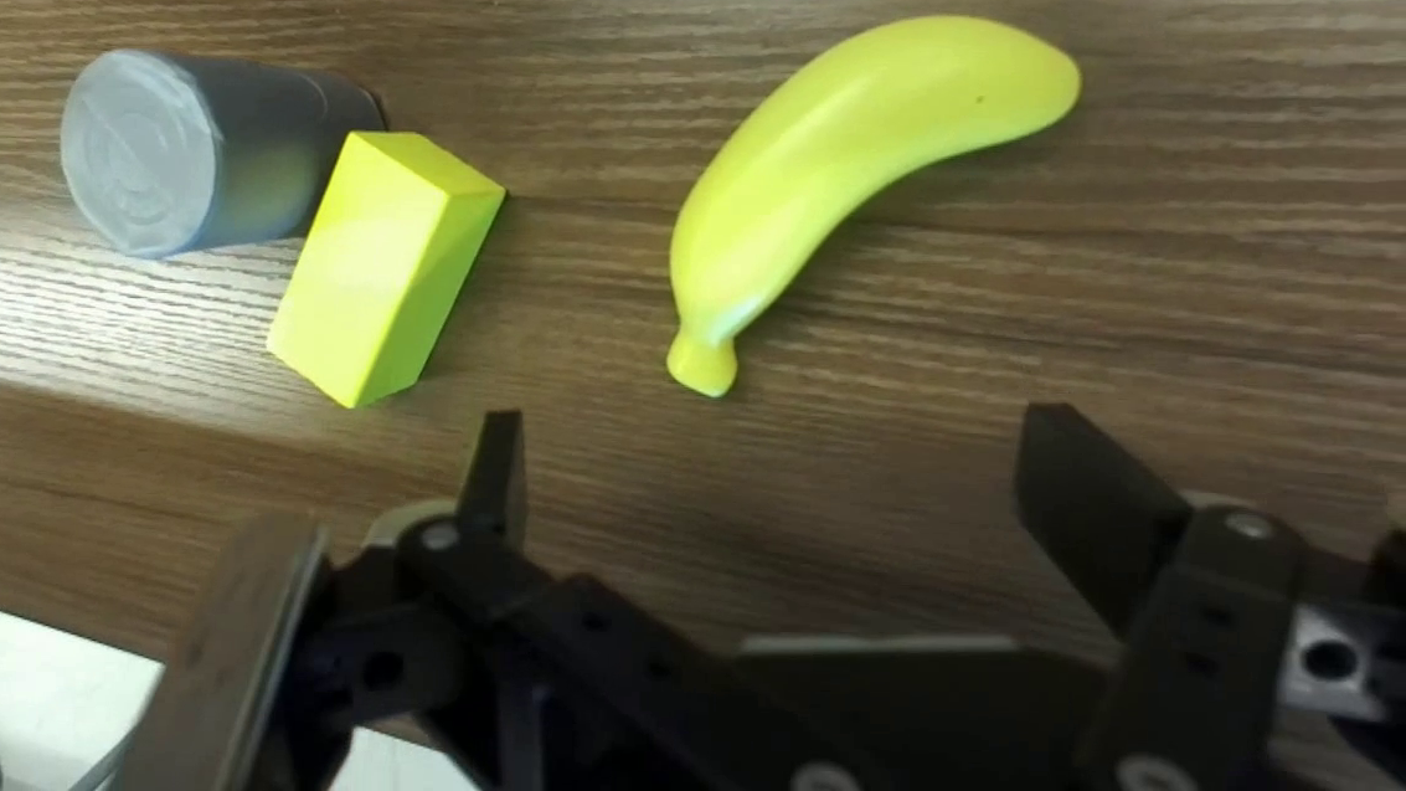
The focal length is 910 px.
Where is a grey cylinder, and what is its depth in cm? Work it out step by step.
Pixel: (200, 137)
Endpoints: (210, 247), (229, 59)
Apparent span = sqrt((229 - 210)^2 + (247 - 59)^2) = 189 px
True span ≈ 4.1 cm
Distance from the camera = focal length * true span / apparent span = 910 * 4.1 / 189 = 19.7 cm
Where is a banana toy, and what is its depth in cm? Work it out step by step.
Pixel: (944, 85)
Endpoints: (676, 301), (1010, 27)
Apparent span = sqrt((1010 - 676)^2 + (301 - 27)^2) = 432 px
True span ≈ 8.4 cm
Distance from the camera = focal length * true span / apparent span = 910 * 8.4 / 432 = 17.7 cm
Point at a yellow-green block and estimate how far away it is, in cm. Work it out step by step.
Pixel: (410, 203)
Endpoints: (321, 389), (435, 146)
Apparent span = sqrt((435 - 321)^2 + (389 - 146)^2) = 268 px
True span ≈ 6.7 cm
Distance from the camera = focal length * true span / apparent span = 910 * 6.7 / 268 = 22.8 cm
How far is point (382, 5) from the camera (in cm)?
24.0
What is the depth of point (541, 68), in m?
0.227
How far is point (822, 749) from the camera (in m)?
0.073
